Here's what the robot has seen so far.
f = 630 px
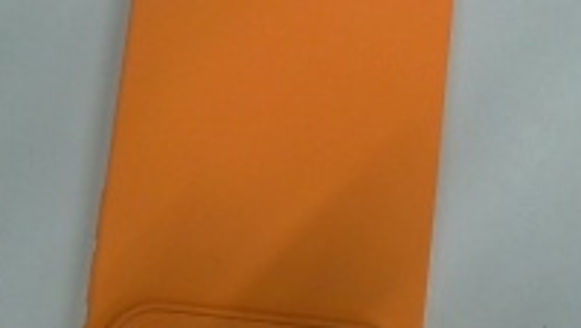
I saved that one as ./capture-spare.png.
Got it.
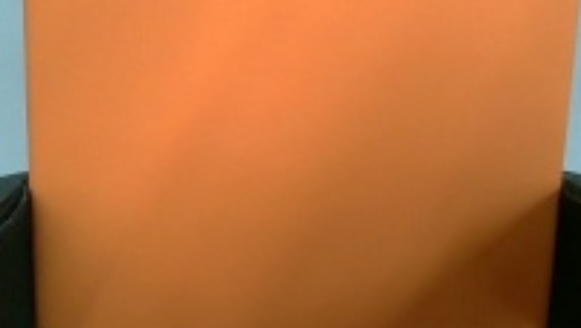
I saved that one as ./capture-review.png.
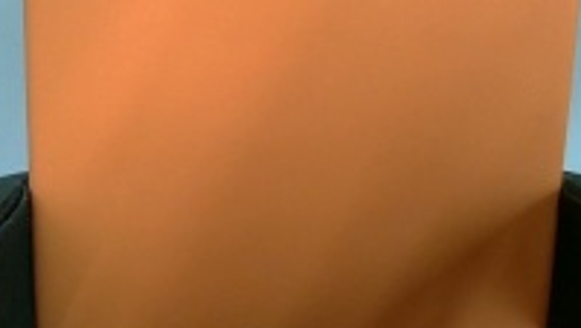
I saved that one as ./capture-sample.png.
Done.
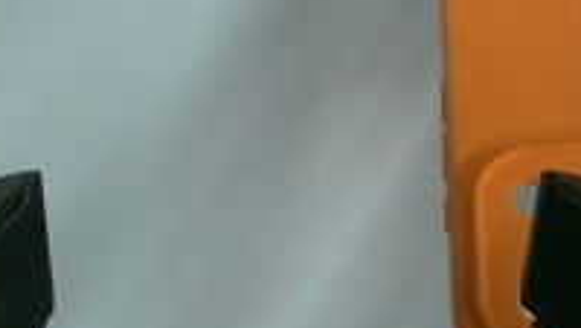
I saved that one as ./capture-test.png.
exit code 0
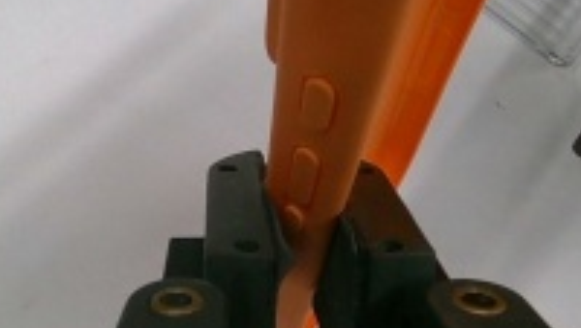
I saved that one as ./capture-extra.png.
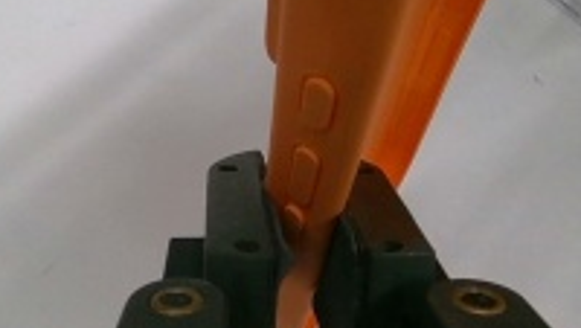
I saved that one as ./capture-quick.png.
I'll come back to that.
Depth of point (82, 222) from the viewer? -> 19.9 cm
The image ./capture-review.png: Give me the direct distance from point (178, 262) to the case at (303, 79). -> 2.8 cm
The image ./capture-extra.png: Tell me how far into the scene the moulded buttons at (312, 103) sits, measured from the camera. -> 7.8 cm
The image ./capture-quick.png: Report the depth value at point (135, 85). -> 22.4 cm
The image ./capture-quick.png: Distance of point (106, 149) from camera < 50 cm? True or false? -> true
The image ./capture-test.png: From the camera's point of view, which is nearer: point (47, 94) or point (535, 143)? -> point (535, 143)
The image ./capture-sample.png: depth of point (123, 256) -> 8.0 cm
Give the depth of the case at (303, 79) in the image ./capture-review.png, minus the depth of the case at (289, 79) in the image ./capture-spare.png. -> -6.6 cm
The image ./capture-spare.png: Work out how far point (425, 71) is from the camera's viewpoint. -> 15.3 cm
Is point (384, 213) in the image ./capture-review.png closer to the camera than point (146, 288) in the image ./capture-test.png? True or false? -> true
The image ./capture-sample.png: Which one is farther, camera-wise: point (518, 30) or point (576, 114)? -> point (576, 114)
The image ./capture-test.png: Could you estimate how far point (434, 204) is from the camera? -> 24.3 cm
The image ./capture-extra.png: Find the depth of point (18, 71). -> 22.4 cm
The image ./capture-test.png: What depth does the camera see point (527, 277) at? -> 10.1 cm
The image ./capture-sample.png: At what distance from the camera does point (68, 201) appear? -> 7.9 cm
